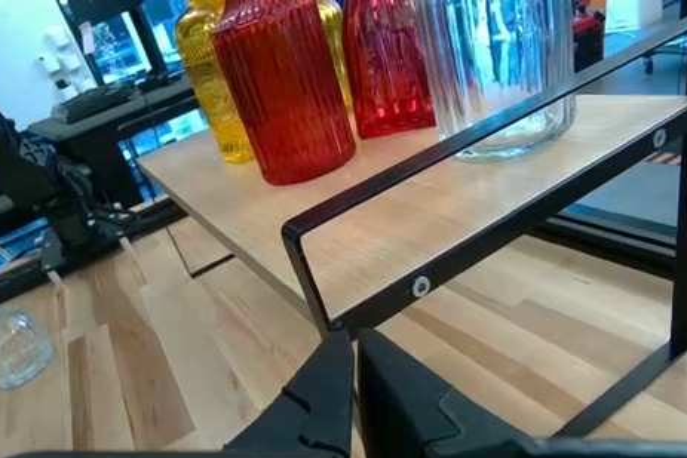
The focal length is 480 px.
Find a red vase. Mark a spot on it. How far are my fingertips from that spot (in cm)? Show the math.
Where the fingertips would meet: at (353, 350), depth: about 10.9 cm
Red vase: at (269, 37), depth: about 24.5 cm
Forward = object depth - fingertip depth = 24.5 - 10.9 = 13.6 cm
Right of the fingertips: about -3.0 cm
Down from the fingertips: about -13.6 cm
Straight-line distance = sqrt(forward^2 + right^2 + down^2) = sqrt(13.6^2 + (-3.0)^2 + (-13.6)^2) = 19.5 cm
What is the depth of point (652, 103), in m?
0.217
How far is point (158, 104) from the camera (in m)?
1.054
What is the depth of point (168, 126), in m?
1.105
